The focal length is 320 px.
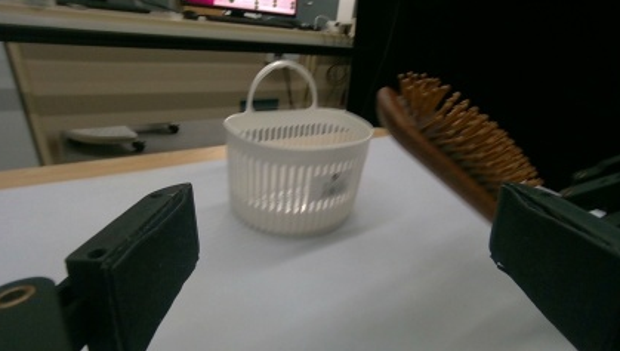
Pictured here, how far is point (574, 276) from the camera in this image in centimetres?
6.8

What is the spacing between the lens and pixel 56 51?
1097 millimetres

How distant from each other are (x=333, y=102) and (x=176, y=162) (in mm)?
1474

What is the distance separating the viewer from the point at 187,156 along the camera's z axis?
51.1 centimetres

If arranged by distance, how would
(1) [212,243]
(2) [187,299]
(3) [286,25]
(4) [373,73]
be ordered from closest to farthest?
(2) [187,299] < (1) [212,243] < (4) [373,73] < (3) [286,25]

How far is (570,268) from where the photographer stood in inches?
2.70

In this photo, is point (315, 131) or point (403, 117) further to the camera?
point (315, 131)

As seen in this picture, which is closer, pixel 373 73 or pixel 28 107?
pixel 28 107

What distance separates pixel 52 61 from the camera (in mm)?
1107

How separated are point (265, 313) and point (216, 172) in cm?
24.1

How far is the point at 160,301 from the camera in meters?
0.073

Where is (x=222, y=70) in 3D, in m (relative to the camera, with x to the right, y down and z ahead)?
(-0.392, -0.472, 1.439)

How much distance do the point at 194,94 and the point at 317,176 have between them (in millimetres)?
1294

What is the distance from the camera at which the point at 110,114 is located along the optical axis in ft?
4.221

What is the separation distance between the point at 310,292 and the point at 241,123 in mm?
187

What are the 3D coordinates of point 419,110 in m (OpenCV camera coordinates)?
(0.069, -0.041, 0.202)

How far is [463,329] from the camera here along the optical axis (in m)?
0.252

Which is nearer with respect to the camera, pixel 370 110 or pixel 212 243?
pixel 212 243

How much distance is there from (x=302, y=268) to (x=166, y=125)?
2044 mm

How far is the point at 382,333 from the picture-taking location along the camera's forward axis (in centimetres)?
24.1

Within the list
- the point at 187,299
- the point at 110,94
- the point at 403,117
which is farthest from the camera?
the point at 110,94

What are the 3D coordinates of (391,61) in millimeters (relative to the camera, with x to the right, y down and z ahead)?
(374, -524, 1474)

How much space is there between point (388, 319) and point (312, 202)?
12.3cm
